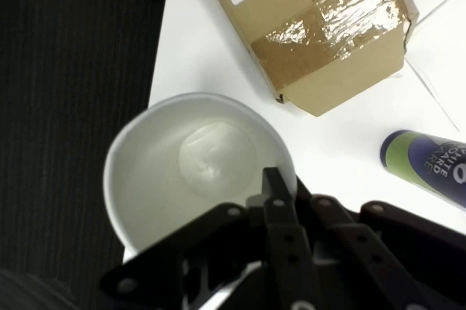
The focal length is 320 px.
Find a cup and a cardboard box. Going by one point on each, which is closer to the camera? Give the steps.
Cup: pixel (193, 149), depth ~ 21.5 cm
Cardboard box: pixel (324, 40), depth ~ 28.3 cm
Compare the depths: 21.5 < 28.3
Closer: cup
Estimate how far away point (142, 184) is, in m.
0.181
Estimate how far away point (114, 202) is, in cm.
15.7
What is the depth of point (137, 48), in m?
1.076
